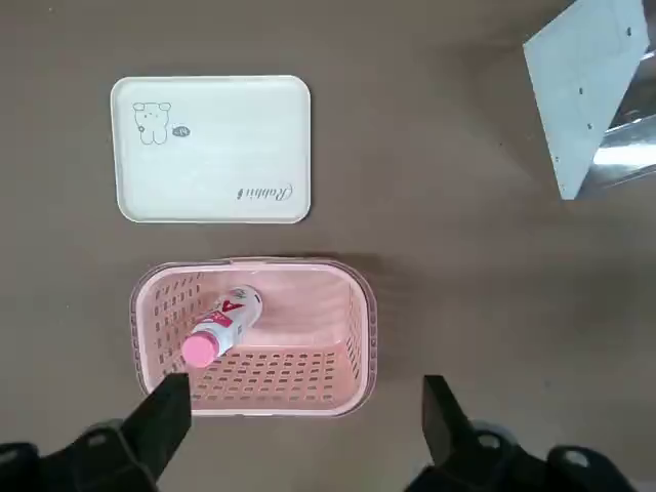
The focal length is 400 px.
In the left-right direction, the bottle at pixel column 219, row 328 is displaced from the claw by 13.2cm left.
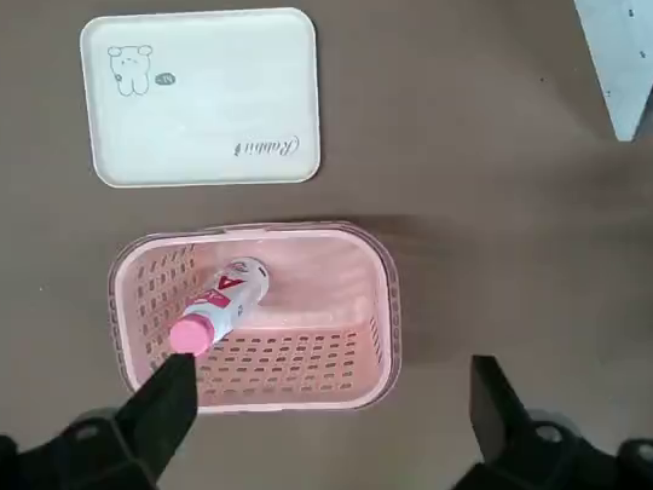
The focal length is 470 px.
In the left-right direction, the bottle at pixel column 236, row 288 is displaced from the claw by 14.2cm left.
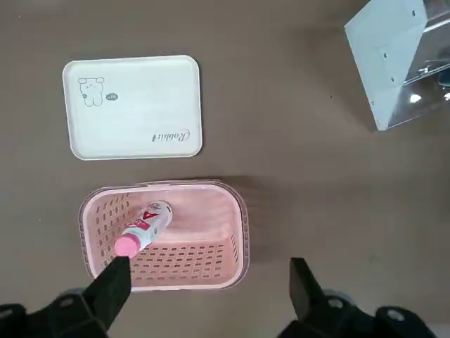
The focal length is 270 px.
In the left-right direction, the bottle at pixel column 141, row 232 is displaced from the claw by 14.7cm left.
